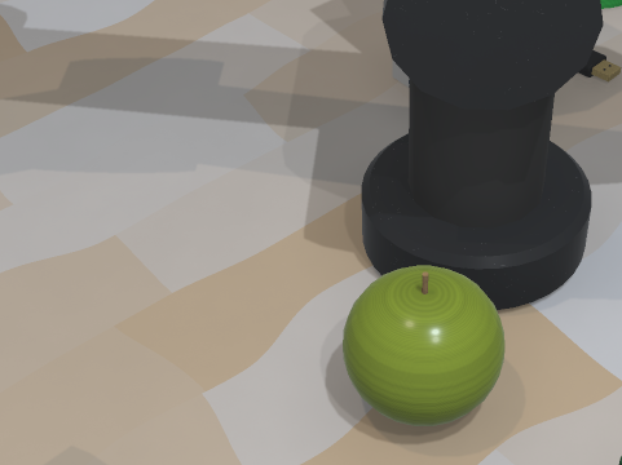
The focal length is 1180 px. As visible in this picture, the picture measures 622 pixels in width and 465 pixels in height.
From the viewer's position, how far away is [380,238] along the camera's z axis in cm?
54.8

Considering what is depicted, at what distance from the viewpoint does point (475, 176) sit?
520 millimetres

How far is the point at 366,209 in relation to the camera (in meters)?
0.56

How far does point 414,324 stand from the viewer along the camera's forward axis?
0.46 metres

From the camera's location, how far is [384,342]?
18.28 inches

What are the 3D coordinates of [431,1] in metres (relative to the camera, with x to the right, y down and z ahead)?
(0.046, -0.088, 0.448)

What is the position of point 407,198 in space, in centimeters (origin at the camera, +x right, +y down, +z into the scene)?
(4.6, -1.6, 55.7)

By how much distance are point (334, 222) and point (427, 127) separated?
0.10 meters

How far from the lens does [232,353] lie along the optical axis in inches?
21.11

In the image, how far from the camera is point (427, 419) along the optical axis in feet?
1.55

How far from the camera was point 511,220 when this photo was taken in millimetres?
540

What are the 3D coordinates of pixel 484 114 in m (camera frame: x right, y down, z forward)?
(0.073, -0.050, 0.497)

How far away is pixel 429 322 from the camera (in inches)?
18.18
